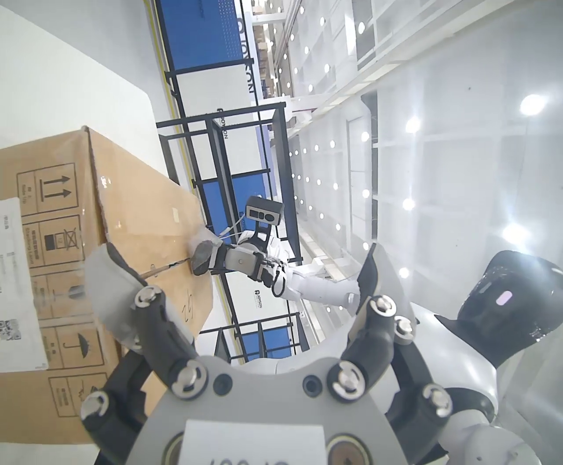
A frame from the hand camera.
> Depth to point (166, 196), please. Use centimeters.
27.6
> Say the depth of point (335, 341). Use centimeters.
53.3
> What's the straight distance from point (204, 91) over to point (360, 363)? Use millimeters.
3383
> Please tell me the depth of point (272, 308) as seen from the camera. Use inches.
153.3
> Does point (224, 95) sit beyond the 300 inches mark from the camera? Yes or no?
no
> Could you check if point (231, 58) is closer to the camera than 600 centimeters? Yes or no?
yes
